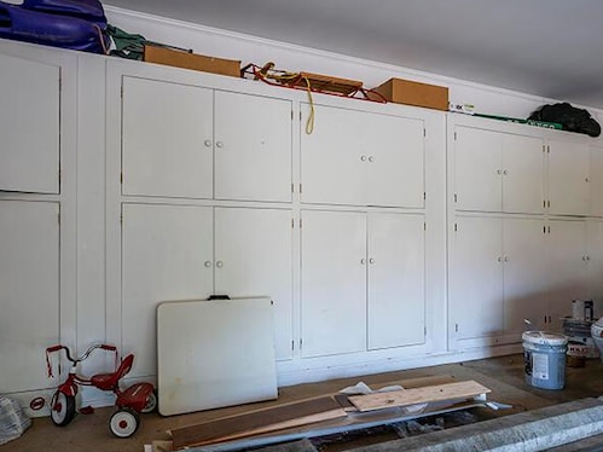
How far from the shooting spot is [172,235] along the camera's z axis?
2559 millimetres

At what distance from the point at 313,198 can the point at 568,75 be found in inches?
117

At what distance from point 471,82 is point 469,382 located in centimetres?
302

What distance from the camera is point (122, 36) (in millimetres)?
2536

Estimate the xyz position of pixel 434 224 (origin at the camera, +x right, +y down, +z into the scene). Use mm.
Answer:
(1141, -15, 3329)

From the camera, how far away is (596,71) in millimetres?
3694

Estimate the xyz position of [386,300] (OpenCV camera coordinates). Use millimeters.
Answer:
(682, 598, 3128)

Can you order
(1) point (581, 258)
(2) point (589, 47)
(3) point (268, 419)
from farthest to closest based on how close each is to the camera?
(1) point (581, 258)
(2) point (589, 47)
(3) point (268, 419)

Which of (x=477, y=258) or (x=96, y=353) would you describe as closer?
(x=96, y=353)

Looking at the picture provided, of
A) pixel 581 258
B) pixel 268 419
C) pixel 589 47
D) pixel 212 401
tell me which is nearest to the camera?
pixel 268 419

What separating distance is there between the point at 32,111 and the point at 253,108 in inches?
51.3

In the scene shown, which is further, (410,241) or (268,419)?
(410,241)

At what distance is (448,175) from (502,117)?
94cm

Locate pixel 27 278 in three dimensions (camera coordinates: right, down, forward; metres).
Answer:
(-1.56, 0.30, 2.26)

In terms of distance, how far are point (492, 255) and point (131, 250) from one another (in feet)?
9.96

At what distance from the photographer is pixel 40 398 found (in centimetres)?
227

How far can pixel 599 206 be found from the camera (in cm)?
412

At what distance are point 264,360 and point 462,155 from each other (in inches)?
94.9

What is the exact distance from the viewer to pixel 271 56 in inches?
129

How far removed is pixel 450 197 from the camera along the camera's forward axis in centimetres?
340

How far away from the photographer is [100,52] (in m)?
2.43

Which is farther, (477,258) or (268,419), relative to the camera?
(477,258)

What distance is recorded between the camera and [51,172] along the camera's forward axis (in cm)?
230
